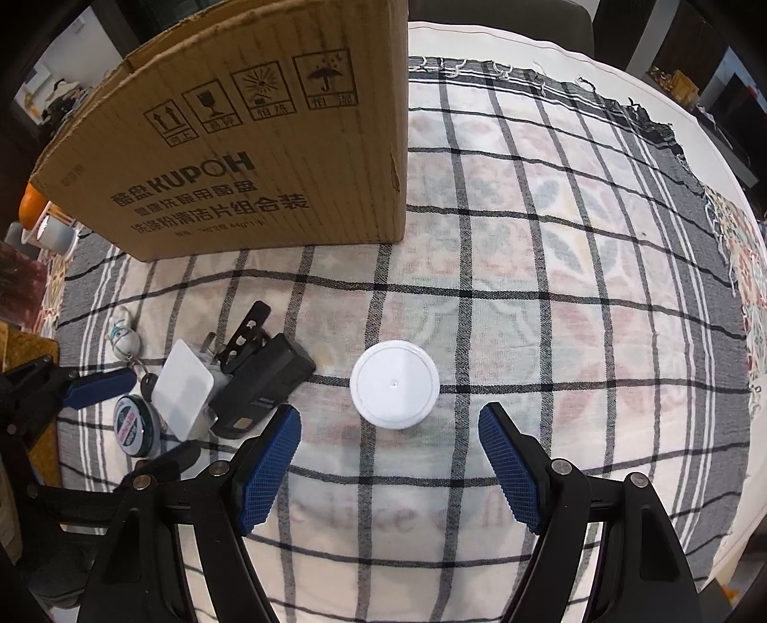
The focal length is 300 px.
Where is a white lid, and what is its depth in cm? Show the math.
Pixel: (395, 379)
Edge pixels: (354, 364), (434, 404)
Span in the image = √((434 − 354)² + (404 − 364)²) = 89 px
Real span ≈ 3.9 cm
Depth = focal length × real span / span in the image = 300 × 3.9 / 89 = 13.1 cm
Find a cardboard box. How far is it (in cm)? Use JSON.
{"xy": [257, 124], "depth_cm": 8.0}
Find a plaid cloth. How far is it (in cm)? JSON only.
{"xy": [557, 271], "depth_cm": 17.4}
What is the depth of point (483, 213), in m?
0.186
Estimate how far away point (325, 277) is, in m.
0.182
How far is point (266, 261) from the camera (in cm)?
18.8
